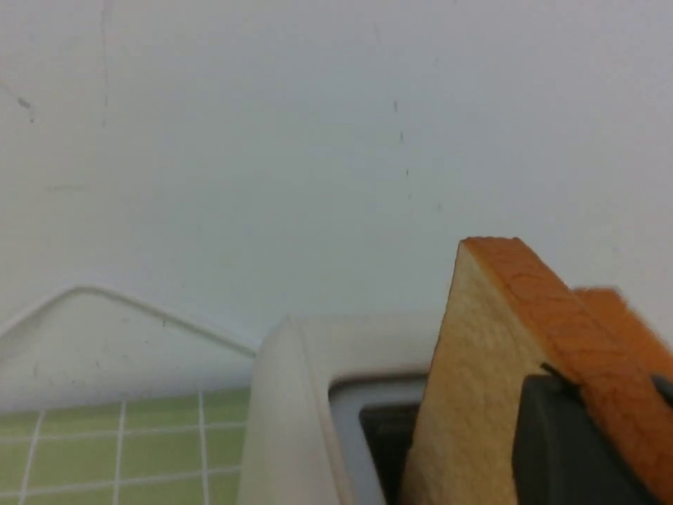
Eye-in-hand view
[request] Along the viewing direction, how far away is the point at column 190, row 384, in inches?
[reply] 17.1
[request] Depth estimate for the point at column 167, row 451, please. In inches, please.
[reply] 15.6
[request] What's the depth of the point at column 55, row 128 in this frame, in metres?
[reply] 0.330
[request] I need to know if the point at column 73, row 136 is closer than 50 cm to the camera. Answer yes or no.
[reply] Yes.
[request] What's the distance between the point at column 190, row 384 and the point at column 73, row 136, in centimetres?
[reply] 18.4
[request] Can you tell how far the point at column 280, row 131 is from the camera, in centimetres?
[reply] 36.3
